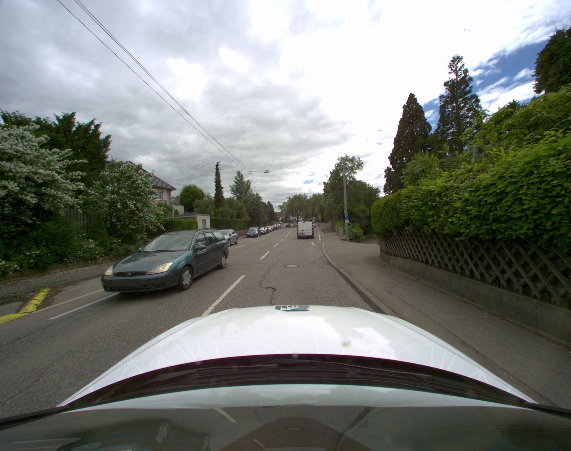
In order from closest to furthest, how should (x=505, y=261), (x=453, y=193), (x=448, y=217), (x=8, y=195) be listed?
1. (x=505, y=261)
2. (x=453, y=193)
3. (x=448, y=217)
4. (x=8, y=195)

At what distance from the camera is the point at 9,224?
274 inches

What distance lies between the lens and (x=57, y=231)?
8156mm

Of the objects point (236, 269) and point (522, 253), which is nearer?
point (522, 253)

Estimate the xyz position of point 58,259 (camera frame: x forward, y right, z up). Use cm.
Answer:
(847, -914, -137)

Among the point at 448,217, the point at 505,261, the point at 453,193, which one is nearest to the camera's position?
the point at 505,261

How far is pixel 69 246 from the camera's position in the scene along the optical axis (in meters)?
8.47

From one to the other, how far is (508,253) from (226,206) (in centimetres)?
3721

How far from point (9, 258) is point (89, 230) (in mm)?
3653

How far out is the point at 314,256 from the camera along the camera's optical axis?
10.2 m

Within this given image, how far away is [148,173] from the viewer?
39.3 ft

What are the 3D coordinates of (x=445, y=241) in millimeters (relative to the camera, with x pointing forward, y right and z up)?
(4159, 3041, -322)

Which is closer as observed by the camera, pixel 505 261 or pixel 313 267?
pixel 505 261

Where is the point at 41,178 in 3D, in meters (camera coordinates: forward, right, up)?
(7.36, -8.54, 1.54)

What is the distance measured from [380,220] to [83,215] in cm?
1335

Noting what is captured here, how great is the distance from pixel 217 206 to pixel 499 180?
114ft

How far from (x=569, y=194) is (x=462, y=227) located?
1.40m

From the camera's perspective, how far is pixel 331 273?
660 cm

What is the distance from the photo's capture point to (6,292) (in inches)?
211

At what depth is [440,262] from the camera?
4329 millimetres

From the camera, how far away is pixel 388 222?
632 centimetres

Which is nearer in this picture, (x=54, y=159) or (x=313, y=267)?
(x=313, y=267)

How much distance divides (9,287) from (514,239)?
35.5 feet
